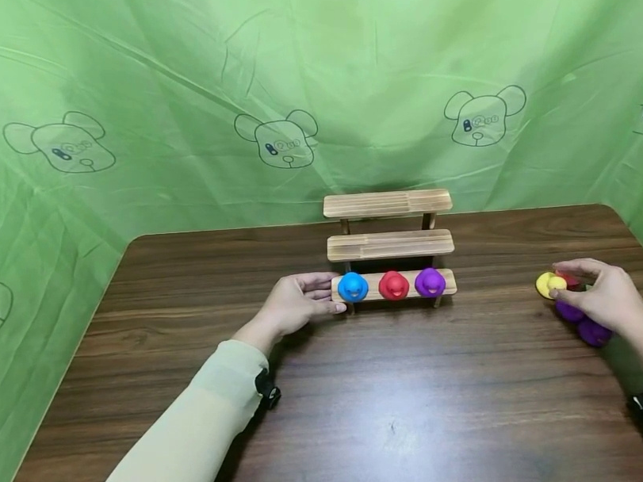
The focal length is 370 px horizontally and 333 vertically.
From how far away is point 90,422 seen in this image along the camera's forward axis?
1.875ft

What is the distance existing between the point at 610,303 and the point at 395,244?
0.310 meters

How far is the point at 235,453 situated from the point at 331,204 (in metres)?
0.402

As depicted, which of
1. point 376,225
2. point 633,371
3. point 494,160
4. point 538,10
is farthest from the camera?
point 376,225

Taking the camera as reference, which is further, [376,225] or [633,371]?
[376,225]

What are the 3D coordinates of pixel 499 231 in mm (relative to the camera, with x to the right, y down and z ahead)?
(353, -22, 695)

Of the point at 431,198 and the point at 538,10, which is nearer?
the point at 538,10

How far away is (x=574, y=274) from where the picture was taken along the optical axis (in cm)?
53.1

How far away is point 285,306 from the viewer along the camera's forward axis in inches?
20.65

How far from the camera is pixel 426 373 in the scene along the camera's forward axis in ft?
1.739

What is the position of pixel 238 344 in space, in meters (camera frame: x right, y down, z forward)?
(-0.103, 0.144, 0.486)

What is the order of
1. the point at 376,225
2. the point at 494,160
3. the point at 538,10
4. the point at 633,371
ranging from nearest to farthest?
the point at 538,10 → the point at 633,371 → the point at 494,160 → the point at 376,225

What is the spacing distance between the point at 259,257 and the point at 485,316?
0.429m

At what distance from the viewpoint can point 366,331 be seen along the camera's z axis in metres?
0.593

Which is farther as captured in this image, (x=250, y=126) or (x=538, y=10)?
(x=250, y=126)

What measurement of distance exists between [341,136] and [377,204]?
0.132m

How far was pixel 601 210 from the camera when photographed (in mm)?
679

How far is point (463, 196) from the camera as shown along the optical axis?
69.0 cm

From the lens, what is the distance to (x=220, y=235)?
80.1cm

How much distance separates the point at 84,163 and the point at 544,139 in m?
0.750

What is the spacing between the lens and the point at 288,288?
0.548 meters

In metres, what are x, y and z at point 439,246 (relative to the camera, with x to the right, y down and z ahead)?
(0.184, 0.010, 0.560)

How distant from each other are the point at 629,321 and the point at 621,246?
280mm
